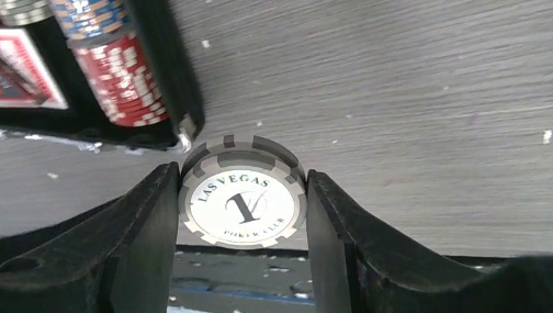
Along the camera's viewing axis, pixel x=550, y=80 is 22 centimetres out.
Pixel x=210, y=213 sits 15 centimetres from the camera.
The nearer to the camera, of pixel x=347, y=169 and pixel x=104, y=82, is pixel x=104, y=82.
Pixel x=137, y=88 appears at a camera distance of 26 centimetres.
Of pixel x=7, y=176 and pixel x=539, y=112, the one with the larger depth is pixel x=7, y=176.
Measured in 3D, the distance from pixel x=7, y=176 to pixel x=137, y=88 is 33 centimetres.
